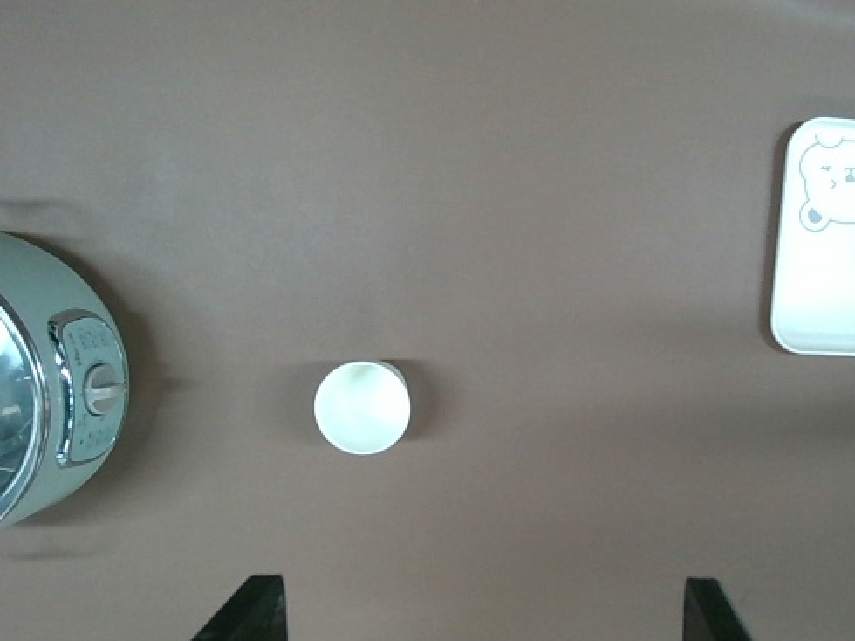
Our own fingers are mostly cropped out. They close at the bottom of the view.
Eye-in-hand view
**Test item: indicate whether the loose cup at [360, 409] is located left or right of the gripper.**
left

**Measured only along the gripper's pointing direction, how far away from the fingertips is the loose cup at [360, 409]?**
15.3 in

